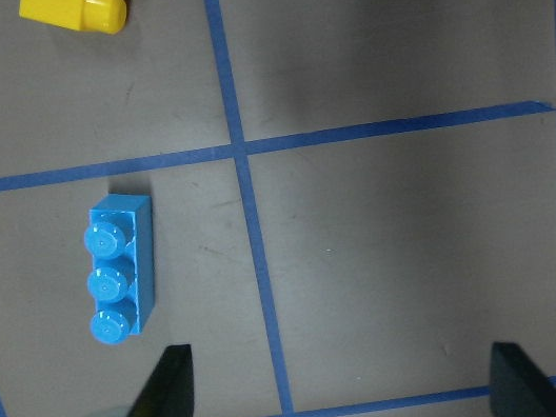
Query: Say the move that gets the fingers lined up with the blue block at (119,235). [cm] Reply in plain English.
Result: Needs 13.5 centimetres to the left and 0.0 centimetres up to point at the blue block at (119,235).
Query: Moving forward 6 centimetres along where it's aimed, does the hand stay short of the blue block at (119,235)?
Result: yes
